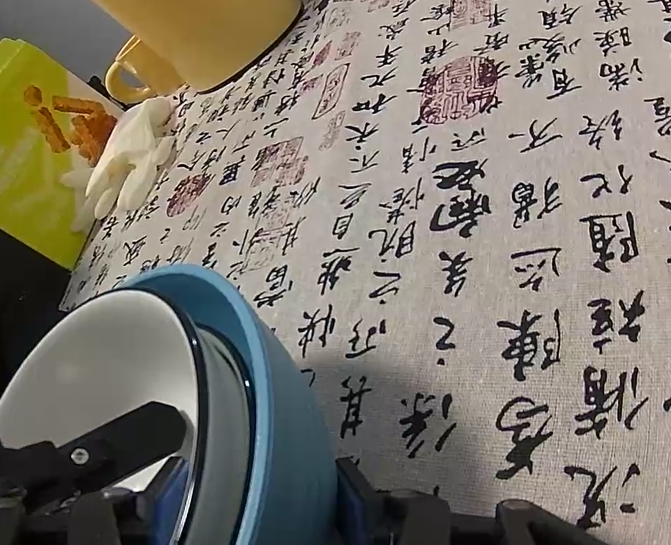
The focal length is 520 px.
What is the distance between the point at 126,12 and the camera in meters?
0.407

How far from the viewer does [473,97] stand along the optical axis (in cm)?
24.3

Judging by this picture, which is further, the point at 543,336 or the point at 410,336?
the point at 410,336

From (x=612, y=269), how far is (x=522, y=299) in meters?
0.033

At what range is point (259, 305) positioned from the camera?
0.817 ft

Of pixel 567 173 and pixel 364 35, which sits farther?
pixel 364 35

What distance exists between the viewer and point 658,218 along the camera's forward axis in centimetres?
15.3

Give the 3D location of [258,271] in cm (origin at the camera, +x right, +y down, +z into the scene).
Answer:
(-3.9, -0.1, 26.5)

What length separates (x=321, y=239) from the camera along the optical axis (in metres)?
0.244

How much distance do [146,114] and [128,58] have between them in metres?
0.135

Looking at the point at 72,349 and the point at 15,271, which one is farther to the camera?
the point at 15,271

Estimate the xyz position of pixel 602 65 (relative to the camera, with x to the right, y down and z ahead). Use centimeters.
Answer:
(12.5, -9.8, 20.4)

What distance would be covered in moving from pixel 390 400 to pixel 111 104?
20.16 inches

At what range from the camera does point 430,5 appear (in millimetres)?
325

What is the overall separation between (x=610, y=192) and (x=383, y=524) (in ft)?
0.469

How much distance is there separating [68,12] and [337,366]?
150.67 inches

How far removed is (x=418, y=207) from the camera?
22.2 cm

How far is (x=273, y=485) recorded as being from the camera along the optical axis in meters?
0.090

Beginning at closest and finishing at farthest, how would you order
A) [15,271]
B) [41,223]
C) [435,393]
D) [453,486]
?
[453,486]
[435,393]
[15,271]
[41,223]

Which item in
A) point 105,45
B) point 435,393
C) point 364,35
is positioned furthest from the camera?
point 105,45

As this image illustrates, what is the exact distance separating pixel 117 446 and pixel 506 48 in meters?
0.257

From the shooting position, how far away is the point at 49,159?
1.482ft

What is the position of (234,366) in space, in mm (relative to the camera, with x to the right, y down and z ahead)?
(-24, 22, 120)
